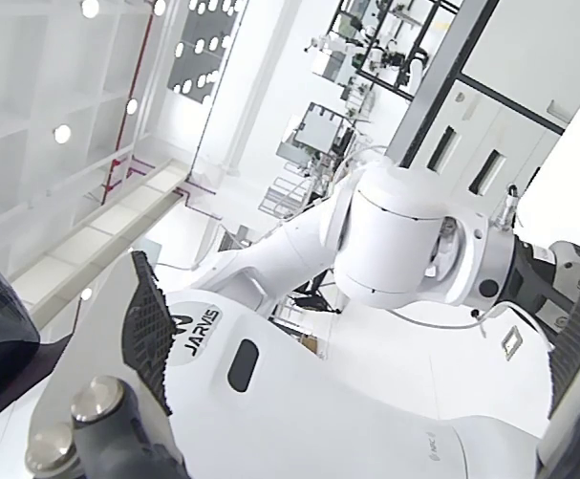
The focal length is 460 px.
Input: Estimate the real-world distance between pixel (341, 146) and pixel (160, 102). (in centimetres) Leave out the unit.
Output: 286.1
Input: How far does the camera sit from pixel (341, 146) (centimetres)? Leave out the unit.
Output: 462.7
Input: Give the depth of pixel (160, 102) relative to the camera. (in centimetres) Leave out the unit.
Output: 632.6
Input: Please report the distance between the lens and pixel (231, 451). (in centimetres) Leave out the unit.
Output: 39.7
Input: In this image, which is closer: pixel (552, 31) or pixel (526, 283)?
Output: pixel (526, 283)
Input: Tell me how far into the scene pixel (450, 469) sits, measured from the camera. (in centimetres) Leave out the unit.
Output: 46.6
